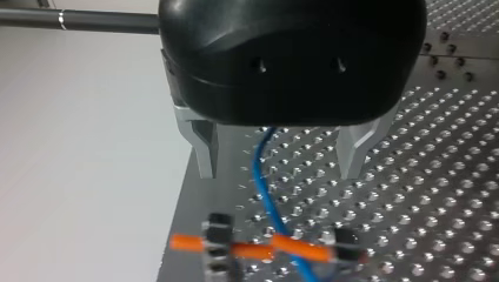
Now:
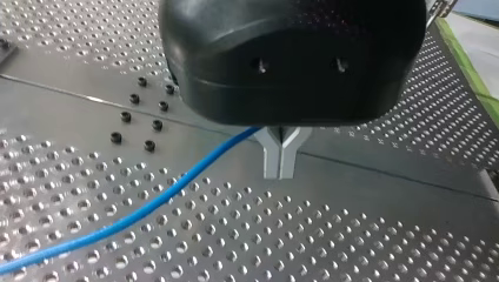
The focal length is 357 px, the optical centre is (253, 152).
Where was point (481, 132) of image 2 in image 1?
out of view
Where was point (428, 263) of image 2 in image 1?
out of view
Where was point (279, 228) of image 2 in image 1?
out of view
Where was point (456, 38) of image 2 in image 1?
out of view
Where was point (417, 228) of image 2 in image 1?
out of view
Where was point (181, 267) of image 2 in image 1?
out of view
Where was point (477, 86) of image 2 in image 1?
out of view
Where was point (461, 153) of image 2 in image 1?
out of view
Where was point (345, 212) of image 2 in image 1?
out of view
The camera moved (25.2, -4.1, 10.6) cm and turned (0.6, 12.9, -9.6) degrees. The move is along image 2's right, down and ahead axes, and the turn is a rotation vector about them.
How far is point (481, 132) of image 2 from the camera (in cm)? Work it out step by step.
In image 1: out of view, so can't triangulate
Estimated depth ≈ 54.9 cm
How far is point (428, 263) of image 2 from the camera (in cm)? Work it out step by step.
In image 1: out of view, so can't triangulate
Estimated depth ≈ 34.2 cm
